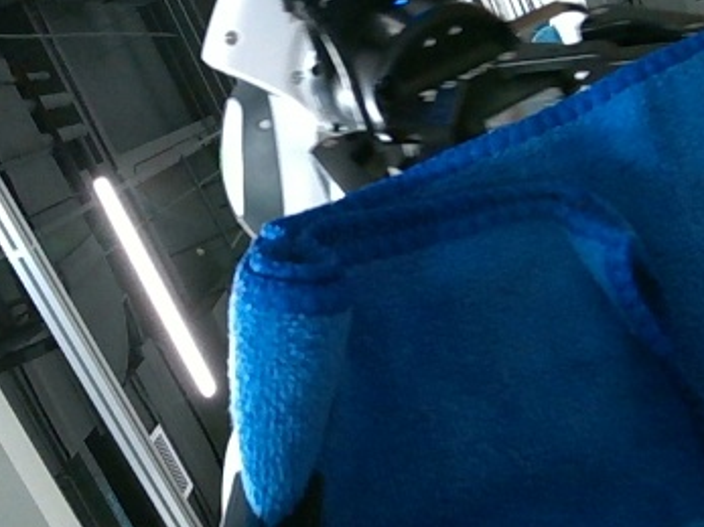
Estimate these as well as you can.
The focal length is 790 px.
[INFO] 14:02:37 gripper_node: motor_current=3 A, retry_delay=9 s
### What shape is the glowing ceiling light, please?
It is a long, straight, narrow bar.

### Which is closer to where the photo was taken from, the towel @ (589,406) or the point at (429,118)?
That's the towel @ (589,406).

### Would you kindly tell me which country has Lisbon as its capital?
Portugal

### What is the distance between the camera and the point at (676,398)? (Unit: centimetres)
Its depth is about 16.4 cm.

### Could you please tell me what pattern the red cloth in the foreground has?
The cloth is actually plain blue.

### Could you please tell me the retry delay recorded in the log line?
9 s

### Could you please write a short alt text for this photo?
A folded cloth hangs in front of robotic equipment beneath an industrial-style ceiling.

